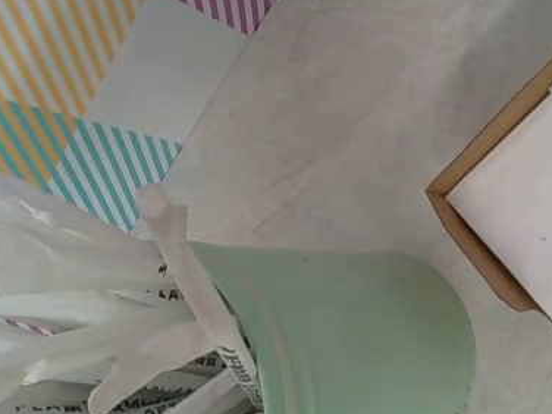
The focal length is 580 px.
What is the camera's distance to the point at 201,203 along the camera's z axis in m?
0.402

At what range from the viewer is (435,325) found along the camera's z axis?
9.75 inches

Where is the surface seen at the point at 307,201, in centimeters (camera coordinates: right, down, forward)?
(1.9, -0.3, 34.5)

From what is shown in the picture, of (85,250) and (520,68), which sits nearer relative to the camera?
(85,250)

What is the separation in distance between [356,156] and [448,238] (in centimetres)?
7.3

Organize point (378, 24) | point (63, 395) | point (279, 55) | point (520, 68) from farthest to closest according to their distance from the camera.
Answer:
1. point (279, 55)
2. point (378, 24)
3. point (520, 68)
4. point (63, 395)

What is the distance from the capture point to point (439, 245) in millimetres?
289

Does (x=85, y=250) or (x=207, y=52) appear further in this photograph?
(x=207, y=52)

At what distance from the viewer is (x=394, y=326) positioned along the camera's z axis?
22.2 cm

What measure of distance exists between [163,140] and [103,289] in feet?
0.907

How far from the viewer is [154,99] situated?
0.379m

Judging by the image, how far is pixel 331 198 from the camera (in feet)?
1.097

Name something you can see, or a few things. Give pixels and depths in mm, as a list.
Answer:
- mint mug (347, 372): 187 mm

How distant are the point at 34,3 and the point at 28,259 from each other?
8.48 inches

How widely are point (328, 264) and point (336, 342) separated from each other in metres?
0.040

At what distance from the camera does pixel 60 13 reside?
311 mm

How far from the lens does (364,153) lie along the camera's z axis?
1.060ft

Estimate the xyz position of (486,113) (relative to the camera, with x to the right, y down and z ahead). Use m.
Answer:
(0.104, -0.046, 0.281)
